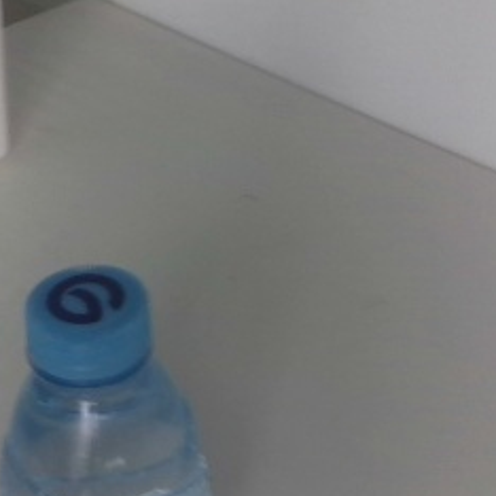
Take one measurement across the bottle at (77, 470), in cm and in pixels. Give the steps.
Real size ~ 5.7 cm
Endpoints: (1, 470), (206, 470)
Apparent size = 206 - 1 = 205 px
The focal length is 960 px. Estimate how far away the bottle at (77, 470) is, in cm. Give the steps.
Depth = focal length * real size / apparent size = 960 * 5.7 / 205 = 26.7 cm
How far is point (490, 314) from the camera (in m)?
0.48
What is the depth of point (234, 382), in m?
0.45
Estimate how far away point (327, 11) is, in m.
0.60
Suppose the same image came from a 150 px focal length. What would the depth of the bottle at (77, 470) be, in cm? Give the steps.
Depth = focal length * real size / apparent size = 150 * 5.7 / 205 = 4.2 cm
